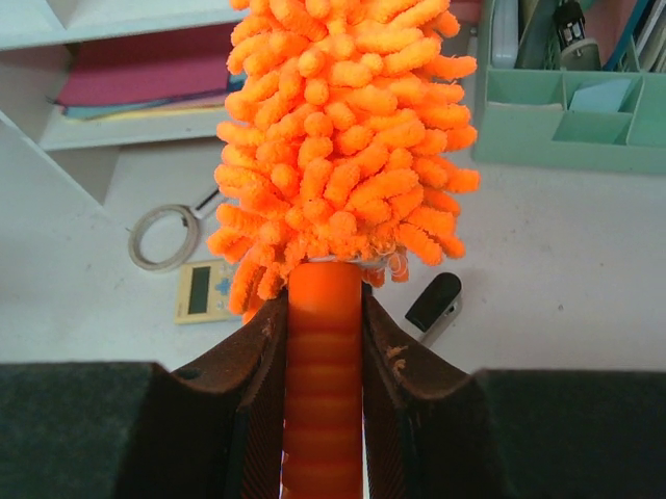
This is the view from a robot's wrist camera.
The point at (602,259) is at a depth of 17.7 in.
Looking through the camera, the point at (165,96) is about 18.2 in away.
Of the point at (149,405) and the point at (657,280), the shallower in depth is the point at (149,405).
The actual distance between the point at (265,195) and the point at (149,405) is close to 3.7 in.
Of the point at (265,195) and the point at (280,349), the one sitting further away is the point at (265,195).
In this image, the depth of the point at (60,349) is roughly 18.9 in.
